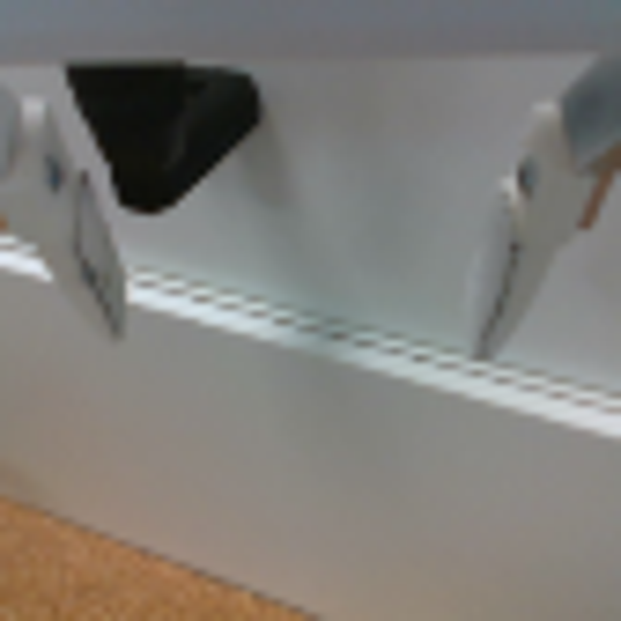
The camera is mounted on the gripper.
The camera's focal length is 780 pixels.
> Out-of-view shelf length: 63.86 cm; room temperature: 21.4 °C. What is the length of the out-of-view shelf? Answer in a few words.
63.86 cm
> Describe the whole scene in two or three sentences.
Two pale gripper fingers reach in from the left and right sides over a plain grey-white surface. A black angular object is near the left finger, and a light, grooved strip runs at a slant across the view. A patch of orange-brown surface shows in the lower left corner.
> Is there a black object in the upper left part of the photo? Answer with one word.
Yes
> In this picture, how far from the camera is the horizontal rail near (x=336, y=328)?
34.3 cm
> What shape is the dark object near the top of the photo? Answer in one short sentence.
It is an angular wedge that narrows to a rounded point at the bottom.
